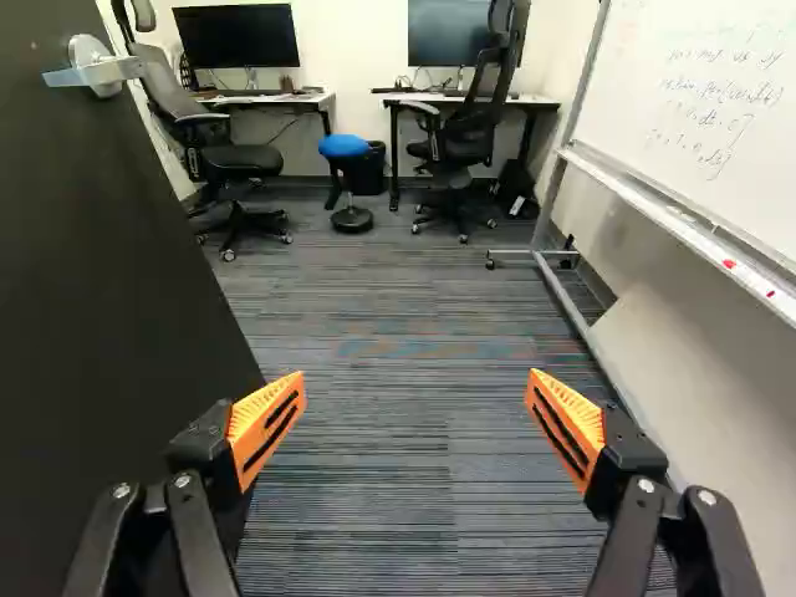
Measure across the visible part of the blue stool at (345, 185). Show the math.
Real size ~ 60.8 cm
Edge pixels: (344, 134), (346, 232)
Size in pixels = sqrt((346 - 344)**2 + (232 - 134)**2) = 98 px
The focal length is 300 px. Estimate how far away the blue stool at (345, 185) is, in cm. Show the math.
Distance from the camera = focal length * real size / size in pixels = 300 * 60.8 / 98 = 186.1 cm
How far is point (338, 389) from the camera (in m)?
1.160
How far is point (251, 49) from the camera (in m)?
2.008
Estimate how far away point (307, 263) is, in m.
1.856
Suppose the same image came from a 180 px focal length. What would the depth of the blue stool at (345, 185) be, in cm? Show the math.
Distance from the camera = focal length * real size / size in pixels = 180 * 60.8 / 98 = 111.7 cm
